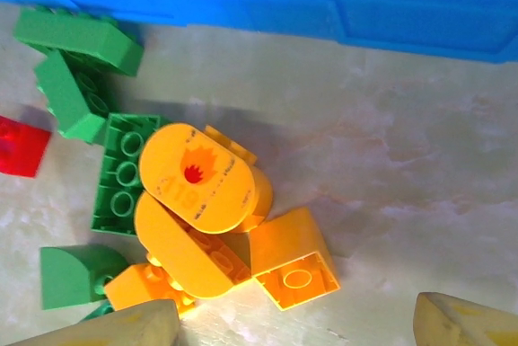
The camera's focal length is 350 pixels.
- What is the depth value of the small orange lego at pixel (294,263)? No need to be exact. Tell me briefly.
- I'd estimate 6 inches.
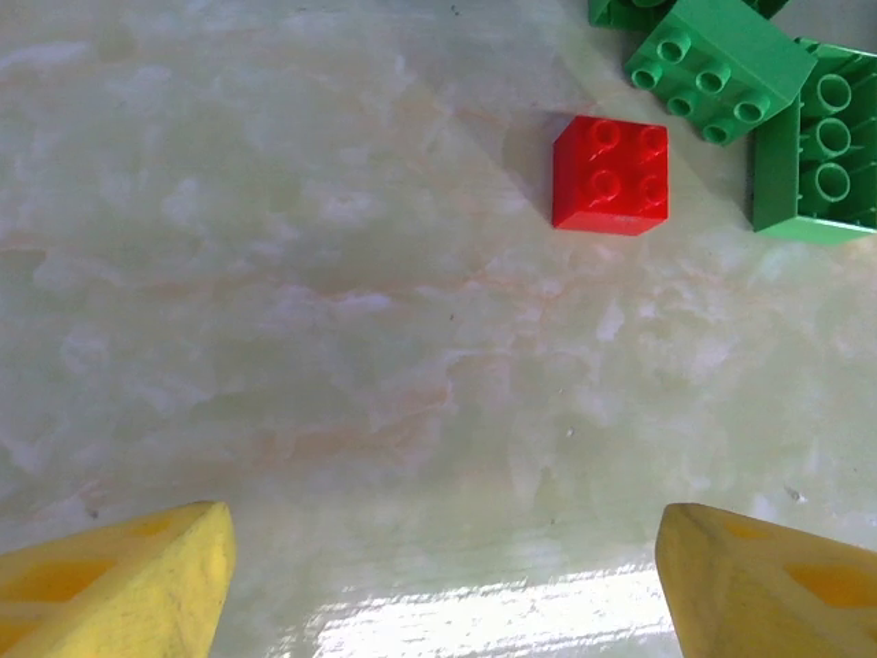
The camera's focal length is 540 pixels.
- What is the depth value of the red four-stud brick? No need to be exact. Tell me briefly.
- I'd estimate 6 inches.
